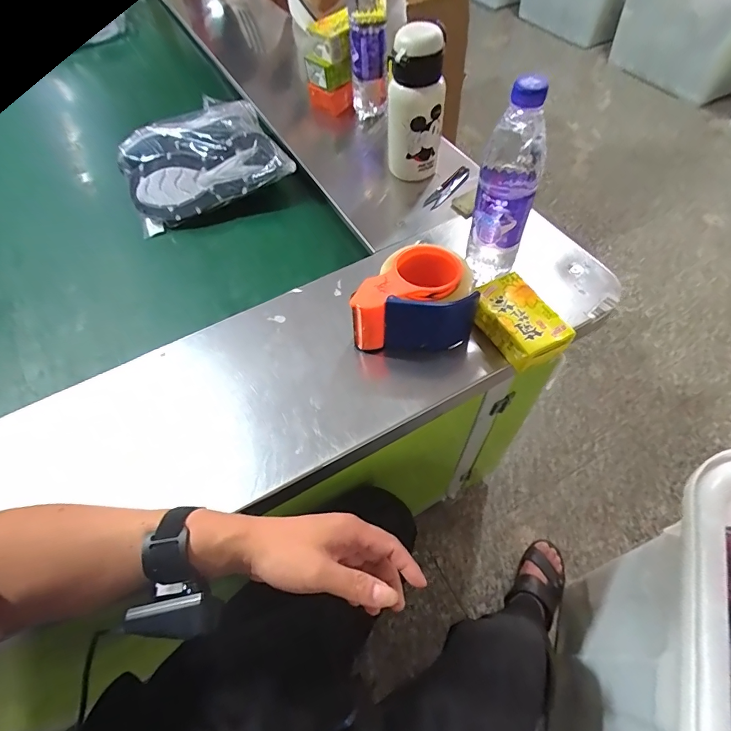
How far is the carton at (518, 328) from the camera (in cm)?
48.1
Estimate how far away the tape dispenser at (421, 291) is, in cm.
49.7
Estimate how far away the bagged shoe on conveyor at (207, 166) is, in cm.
67.4
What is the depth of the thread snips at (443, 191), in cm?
65.8
